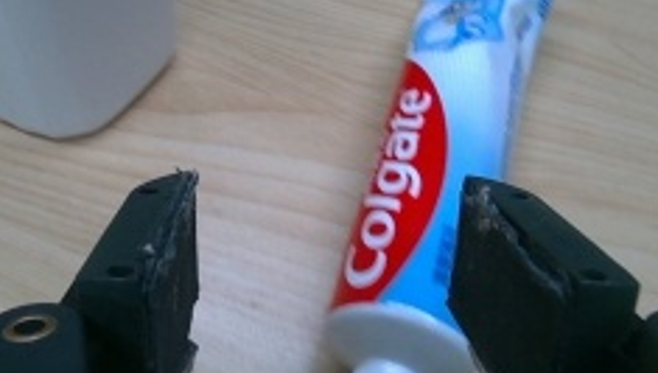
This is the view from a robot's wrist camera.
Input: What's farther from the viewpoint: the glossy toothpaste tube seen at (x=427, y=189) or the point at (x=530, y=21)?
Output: the point at (x=530, y=21)
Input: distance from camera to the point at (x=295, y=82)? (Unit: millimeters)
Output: 229mm
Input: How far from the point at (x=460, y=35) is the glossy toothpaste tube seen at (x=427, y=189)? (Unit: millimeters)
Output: 70mm
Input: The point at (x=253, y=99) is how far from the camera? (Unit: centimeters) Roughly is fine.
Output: 22cm
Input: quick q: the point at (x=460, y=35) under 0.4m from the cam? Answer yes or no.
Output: yes
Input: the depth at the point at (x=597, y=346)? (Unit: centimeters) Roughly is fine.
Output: 7cm
